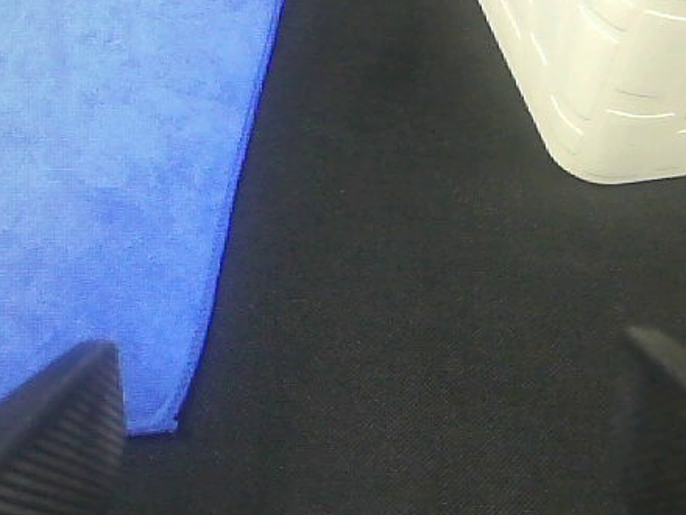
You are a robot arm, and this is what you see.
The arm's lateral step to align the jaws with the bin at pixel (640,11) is twelve centimetres to the right.
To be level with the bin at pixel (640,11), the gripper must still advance twenty-four centimetres.
